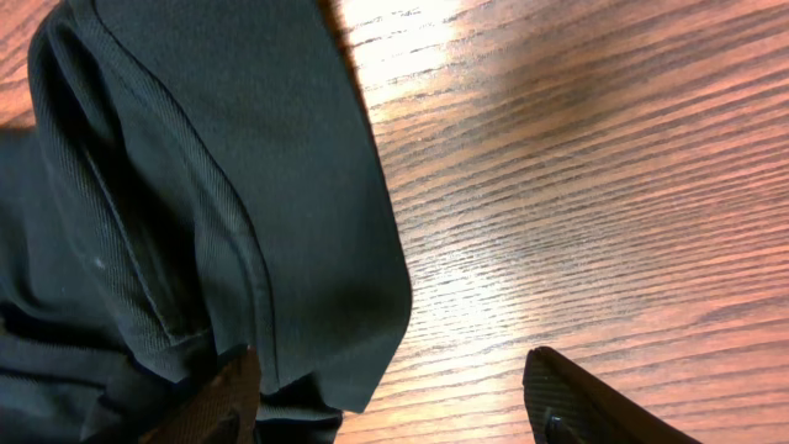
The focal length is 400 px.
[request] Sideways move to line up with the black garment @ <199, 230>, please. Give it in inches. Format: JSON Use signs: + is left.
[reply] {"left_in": 2.7}
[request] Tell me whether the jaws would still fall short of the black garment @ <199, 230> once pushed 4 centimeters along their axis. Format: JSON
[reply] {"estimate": true}
